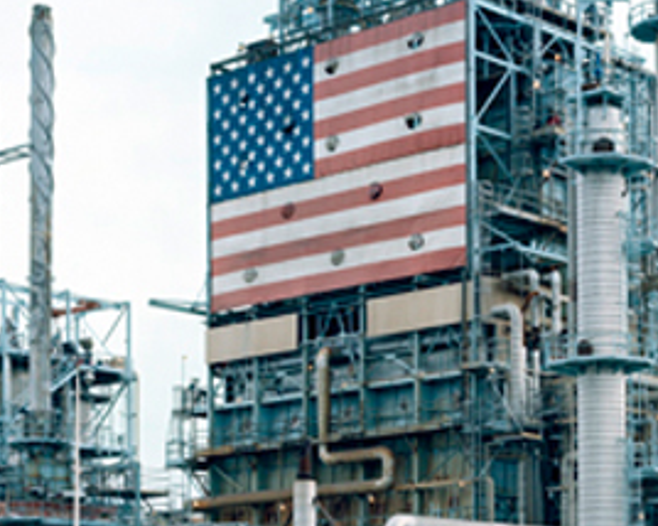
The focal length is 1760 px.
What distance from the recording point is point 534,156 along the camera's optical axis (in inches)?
2574

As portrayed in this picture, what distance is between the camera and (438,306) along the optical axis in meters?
63.8

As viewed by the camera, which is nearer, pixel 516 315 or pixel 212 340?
pixel 516 315

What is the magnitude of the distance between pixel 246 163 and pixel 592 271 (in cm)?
2154

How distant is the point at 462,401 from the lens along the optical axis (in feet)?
206

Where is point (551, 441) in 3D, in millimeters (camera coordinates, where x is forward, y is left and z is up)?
(63334, -8052, -6455)

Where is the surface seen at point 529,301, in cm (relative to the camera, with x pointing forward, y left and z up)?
(6384, -728, -136)

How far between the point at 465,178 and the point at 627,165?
849 centimetres

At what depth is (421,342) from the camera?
65.1 meters

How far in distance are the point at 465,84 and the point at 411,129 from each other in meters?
3.08

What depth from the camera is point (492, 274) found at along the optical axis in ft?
213

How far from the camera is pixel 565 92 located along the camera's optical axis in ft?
212

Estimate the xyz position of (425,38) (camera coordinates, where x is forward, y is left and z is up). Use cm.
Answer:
(6611, -363, 835)

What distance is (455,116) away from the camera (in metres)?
64.5

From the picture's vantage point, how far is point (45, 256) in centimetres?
7393

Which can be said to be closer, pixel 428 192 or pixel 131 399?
pixel 428 192

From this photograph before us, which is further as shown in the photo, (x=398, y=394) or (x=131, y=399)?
(x=131, y=399)

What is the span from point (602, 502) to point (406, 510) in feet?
35.3

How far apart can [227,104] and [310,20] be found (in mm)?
5085

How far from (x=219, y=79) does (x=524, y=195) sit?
16.1m

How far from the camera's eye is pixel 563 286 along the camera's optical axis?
216 ft
